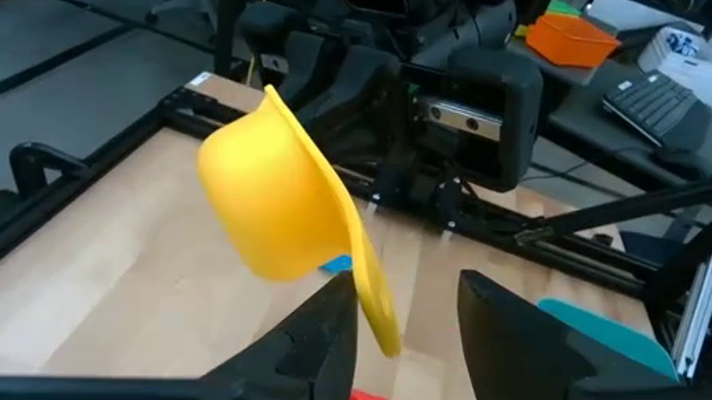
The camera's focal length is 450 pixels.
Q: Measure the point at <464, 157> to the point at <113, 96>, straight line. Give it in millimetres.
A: 2327
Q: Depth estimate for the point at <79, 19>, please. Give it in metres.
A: 2.613
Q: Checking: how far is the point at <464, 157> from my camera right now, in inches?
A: 8.7
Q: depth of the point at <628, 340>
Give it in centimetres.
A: 47.4
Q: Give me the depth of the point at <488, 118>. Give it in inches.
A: 7.7
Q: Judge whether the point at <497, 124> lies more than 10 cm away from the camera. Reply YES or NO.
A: YES.
